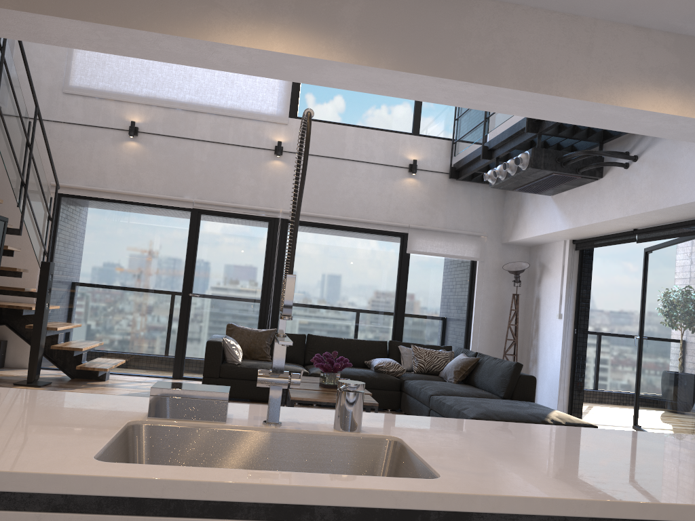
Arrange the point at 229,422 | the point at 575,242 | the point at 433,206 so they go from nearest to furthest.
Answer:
the point at 229,422, the point at 575,242, the point at 433,206

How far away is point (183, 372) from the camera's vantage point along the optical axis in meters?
7.18

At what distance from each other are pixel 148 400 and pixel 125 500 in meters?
0.76

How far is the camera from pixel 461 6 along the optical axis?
3033 millimetres

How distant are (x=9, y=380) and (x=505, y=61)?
5.48 meters

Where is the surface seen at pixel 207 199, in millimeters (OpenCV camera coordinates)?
(-1686, -850, 7238)

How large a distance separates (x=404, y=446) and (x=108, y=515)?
2.50ft

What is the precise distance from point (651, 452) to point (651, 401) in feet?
17.1

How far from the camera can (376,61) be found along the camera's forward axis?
2.95 metres

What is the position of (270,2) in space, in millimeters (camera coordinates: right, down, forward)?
(-369, -1281, 2881)

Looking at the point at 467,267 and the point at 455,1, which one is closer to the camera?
the point at 455,1

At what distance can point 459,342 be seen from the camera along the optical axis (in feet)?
25.4

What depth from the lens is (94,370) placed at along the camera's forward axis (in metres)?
6.45

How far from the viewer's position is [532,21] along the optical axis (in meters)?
3.09

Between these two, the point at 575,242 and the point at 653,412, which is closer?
the point at 653,412

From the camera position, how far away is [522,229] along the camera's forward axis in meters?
7.21

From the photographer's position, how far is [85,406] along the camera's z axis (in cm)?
163

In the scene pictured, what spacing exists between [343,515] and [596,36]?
2933 millimetres

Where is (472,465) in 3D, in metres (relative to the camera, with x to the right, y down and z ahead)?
(0.29, 0.45, 1.39)

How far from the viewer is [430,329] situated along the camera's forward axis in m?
7.69

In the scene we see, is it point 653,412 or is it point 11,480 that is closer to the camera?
point 11,480

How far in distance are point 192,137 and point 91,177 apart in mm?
1258

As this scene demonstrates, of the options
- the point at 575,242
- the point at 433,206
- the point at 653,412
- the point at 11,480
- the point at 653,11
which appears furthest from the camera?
the point at 433,206
